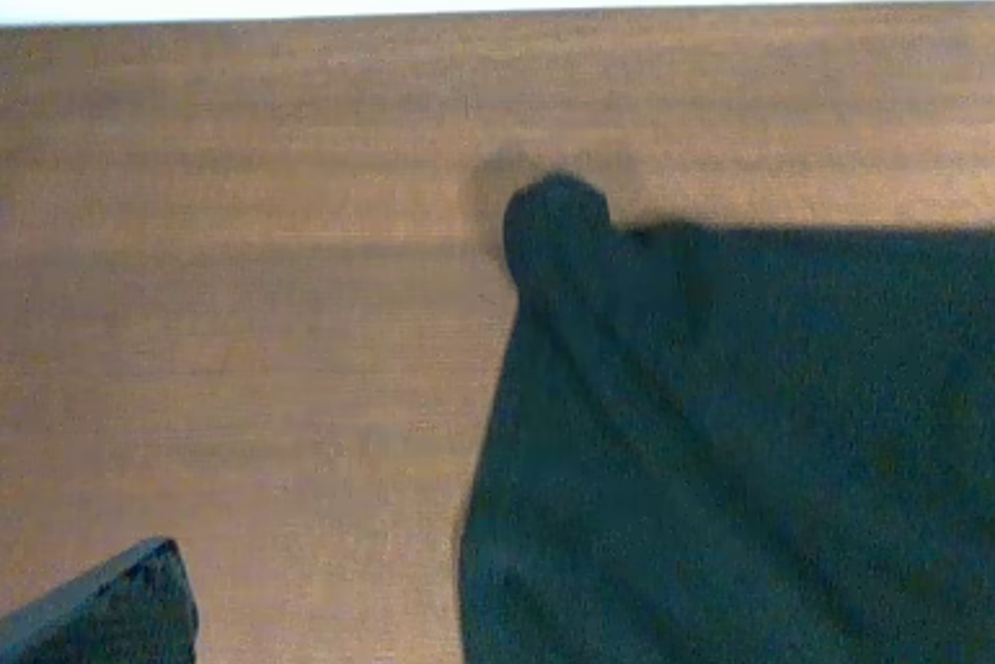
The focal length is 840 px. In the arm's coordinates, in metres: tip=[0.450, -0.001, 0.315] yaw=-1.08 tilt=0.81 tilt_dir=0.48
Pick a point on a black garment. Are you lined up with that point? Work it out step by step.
Black garment: pixel (805, 406)
Going straight down, the gripper lands at: (592, 591)
Gap right in the image ≈ 0.107 m
Gap up in the image ≈ 0.090 m
Image right, in the arm's axes = (cos(yaw), sin(yaw)) = (cos(-1.08), sin(-1.08)) = (0.471, -0.882)
Image up, in the arm's axes = (-sin(yaw), cos(yaw)) = (0.882, 0.471)
Move = gap right × image right + gap up × image up = 0.107 × (0.471, -0.882) + 0.090 × (0.882, 0.471) = (0.130, -0.052) m
Goal = tip + move = (0.450, -0.001) + (0.130, -0.052) = (0.580, -0.053) m
Distance to move = √(0.130² + (-0.052)²) = 0.140 m
Lined up (within 0.02 m)? 0.140 ≥ 0.02, so no
